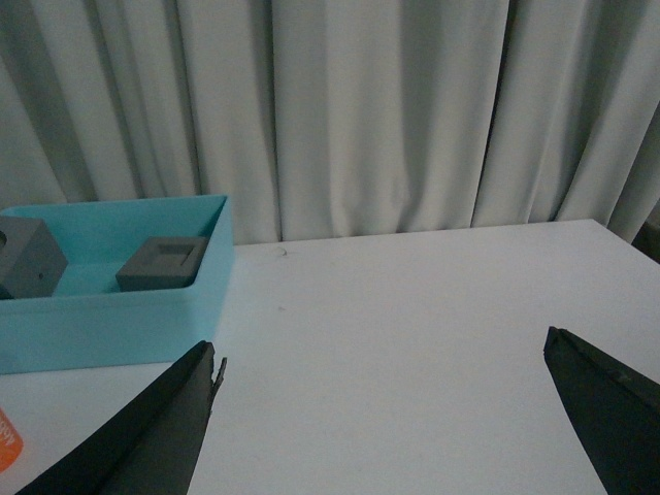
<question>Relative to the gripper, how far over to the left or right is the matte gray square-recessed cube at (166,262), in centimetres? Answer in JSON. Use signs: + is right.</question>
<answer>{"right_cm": -20.5}</answer>
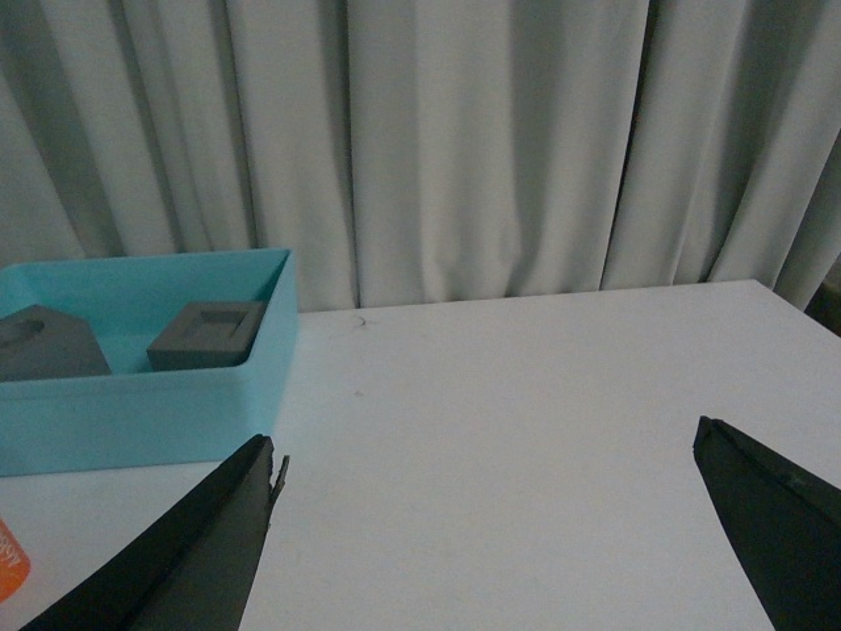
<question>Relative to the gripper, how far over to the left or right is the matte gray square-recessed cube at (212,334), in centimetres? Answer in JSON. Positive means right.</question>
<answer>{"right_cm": -20.5}</answer>
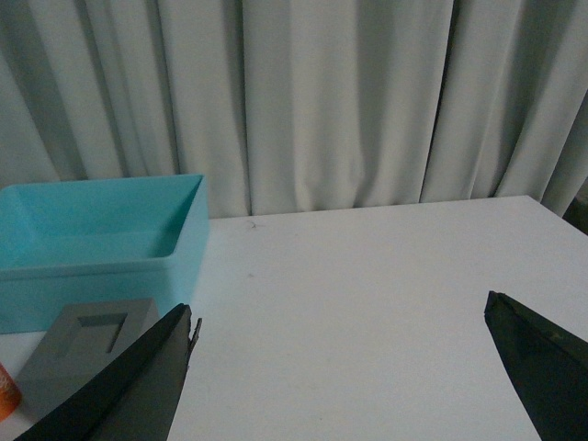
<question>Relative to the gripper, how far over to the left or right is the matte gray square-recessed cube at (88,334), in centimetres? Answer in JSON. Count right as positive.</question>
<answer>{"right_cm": -21.1}</answer>
